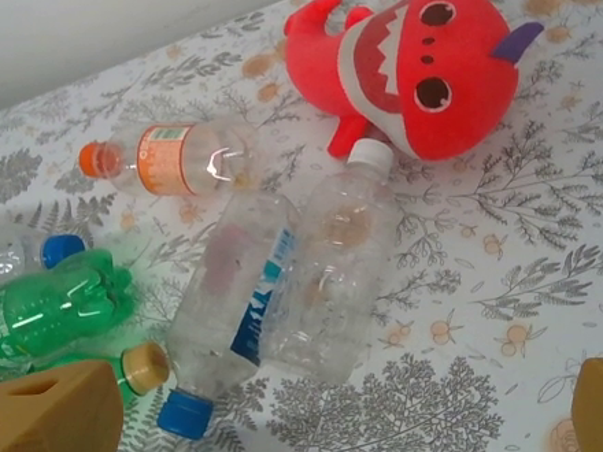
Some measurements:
Which sideways direction is away from the red plush toy for the gripper, left or right?
Left.
If the gripper's fingertips can go 40 cm, is the blue cap located at [185, 414] too far away to reach in a straight line? Answer yes or no.
No.
Should the gripper move to the right or to the left in order to pull away from the green bottle located at [34, 317]?
Right.
